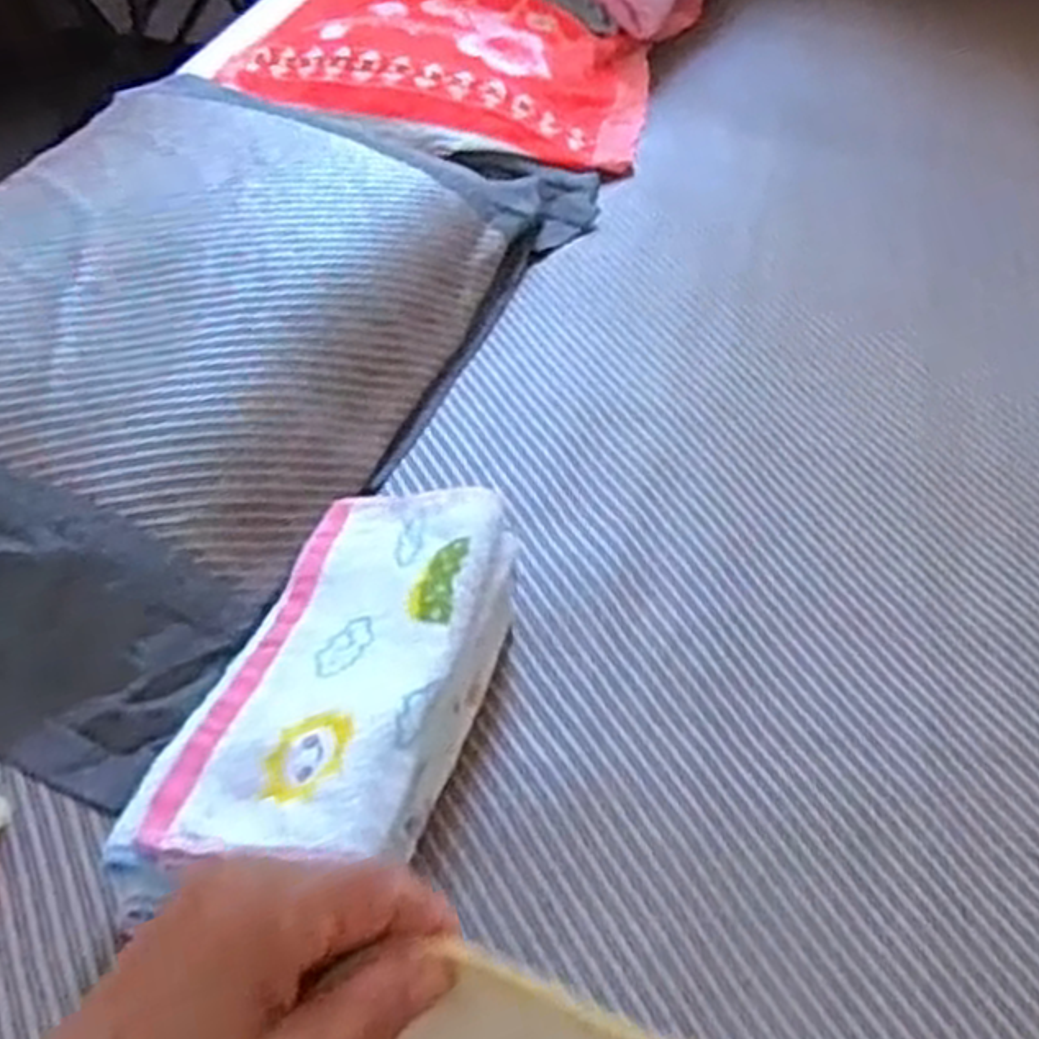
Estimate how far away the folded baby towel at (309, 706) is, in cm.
67.6
